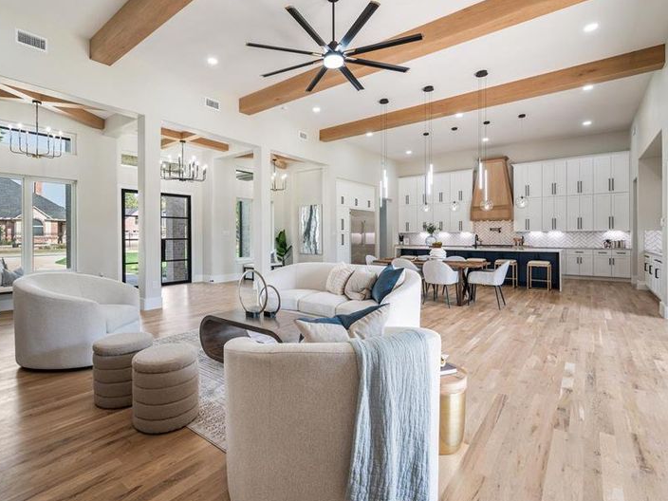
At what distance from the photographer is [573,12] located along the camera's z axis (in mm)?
4115

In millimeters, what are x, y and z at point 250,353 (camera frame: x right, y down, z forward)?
(-324, 389, 1340)

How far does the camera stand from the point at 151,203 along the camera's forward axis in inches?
208

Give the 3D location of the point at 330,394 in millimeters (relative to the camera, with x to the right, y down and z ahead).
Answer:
(-18, 513, 1293)

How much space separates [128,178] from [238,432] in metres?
7.68

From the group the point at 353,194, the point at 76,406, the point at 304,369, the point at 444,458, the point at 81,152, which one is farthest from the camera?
the point at 353,194

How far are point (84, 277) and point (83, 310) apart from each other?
92cm

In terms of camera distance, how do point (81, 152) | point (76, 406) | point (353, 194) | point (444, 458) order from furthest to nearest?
point (353, 194)
point (81, 152)
point (76, 406)
point (444, 458)

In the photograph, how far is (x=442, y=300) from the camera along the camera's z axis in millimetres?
6683

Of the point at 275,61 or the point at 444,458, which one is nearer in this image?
the point at 444,458

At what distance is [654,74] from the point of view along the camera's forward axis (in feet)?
19.0

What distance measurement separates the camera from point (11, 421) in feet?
7.22

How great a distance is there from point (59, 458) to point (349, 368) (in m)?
1.80

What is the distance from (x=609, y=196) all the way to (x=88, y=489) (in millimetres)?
10742

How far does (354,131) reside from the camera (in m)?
8.08

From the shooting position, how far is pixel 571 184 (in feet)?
30.2

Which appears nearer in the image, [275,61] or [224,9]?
[224,9]

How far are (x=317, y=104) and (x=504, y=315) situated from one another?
4914 millimetres

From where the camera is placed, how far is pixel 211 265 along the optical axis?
28.6ft

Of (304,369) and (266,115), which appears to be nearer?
(304,369)

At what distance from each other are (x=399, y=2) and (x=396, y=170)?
8.23m

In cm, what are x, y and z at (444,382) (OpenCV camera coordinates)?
(60, 73, 204)

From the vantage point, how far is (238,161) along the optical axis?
9.10 meters
